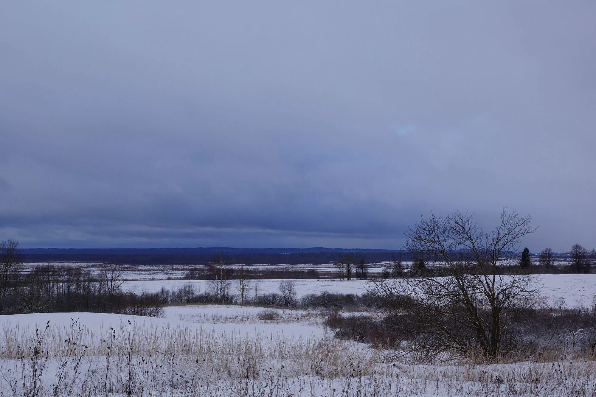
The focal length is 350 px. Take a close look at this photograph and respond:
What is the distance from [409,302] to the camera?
15.2 metres

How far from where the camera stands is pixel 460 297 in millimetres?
14906

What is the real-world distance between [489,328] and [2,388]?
52.9 feet

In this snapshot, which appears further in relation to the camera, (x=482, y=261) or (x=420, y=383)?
(x=482, y=261)

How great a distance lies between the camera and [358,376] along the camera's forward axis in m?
7.61

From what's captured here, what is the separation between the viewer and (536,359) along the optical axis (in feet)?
34.7

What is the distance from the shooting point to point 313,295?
55.7 m

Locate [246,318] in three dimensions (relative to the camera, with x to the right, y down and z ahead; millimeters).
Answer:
(-5218, 12261, 35750)

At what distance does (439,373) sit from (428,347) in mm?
7279

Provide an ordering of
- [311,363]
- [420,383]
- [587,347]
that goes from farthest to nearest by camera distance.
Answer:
[587,347], [311,363], [420,383]

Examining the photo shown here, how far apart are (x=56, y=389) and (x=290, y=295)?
50.8 meters

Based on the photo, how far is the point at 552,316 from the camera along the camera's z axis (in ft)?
92.6

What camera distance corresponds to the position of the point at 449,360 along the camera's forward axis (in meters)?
13.6

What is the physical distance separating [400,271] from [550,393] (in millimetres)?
9383

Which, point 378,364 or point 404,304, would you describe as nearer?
point 378,364

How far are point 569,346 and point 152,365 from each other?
26.0 m

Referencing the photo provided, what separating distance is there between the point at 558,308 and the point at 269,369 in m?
37.7

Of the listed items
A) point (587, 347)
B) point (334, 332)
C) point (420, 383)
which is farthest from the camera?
point (334, 332)

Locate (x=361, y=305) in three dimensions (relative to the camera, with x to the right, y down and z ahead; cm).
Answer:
(849, 1422, 4653)

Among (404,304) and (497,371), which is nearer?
(497,371)

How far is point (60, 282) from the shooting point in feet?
160

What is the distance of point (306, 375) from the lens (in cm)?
826

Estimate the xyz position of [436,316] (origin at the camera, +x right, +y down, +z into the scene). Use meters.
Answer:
(6.01, 5.14, 15.20)
